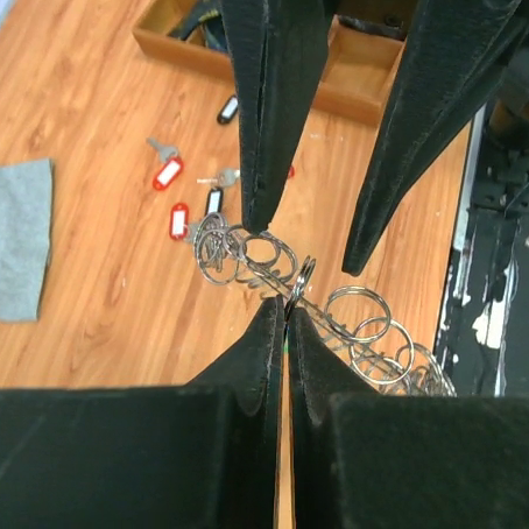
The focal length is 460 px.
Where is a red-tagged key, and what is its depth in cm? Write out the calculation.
Position in the image: (170, 170)
Edges: (154, 188), (180, 158)
Size in pixels = √((180 - 154)² + (188 - 158)²) = 40 px
Physical size ≈ 4.9 cm
Depth = focal length · physical size / size in pixels = 460 · 4.9 / 40 = 56.4 cm
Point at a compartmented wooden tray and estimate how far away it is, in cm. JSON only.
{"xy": [369, 73], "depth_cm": 57.4}
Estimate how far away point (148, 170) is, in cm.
57.5
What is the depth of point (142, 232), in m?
0.548
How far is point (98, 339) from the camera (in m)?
0.513
